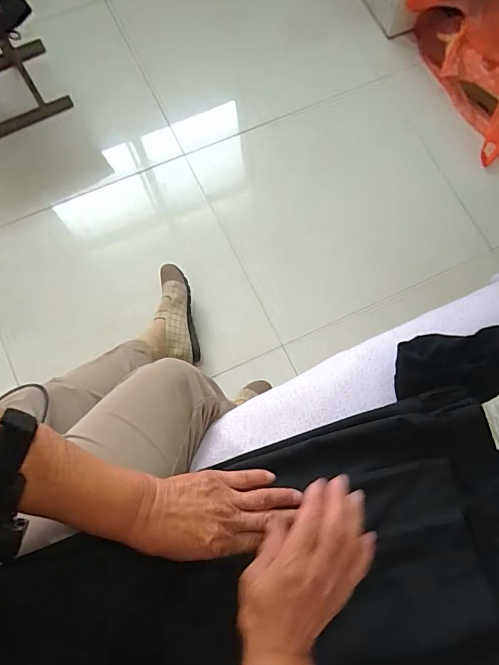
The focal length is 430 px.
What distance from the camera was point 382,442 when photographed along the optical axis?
423 millimetres

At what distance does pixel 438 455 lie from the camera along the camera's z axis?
41.1 cm

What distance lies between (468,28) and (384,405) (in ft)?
4.261

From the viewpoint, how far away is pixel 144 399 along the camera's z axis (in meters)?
0.471

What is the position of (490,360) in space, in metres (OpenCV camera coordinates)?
(0.271, 0.040, 0.446)

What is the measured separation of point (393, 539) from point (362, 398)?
0.513ft

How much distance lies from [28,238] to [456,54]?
4.171 ft

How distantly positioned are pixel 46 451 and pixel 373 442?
30.0cm

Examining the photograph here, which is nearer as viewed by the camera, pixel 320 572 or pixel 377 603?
pixel 320 572

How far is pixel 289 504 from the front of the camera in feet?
1.257

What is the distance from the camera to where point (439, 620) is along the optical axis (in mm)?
355

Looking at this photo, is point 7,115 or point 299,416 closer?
point 299,416

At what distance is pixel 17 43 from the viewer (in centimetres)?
139.6

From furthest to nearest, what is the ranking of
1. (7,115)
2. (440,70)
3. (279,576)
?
1. (7,115)
2. (440,70)
3. (279,576)

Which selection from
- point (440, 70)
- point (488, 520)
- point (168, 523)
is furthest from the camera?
point (440, 70)

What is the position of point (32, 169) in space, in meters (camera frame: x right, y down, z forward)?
(-0.607, -0.427, 1.443)

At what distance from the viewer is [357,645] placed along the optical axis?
14.13 inches

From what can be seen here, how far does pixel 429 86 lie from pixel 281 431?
4.121ft

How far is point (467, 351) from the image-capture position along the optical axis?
0.449 metres

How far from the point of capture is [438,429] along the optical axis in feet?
1.360

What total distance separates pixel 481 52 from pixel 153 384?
4.414 feet

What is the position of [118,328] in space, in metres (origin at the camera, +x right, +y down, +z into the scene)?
(-0.324, 0.022, 1.177)

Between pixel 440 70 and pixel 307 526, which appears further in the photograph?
pixel 440 70
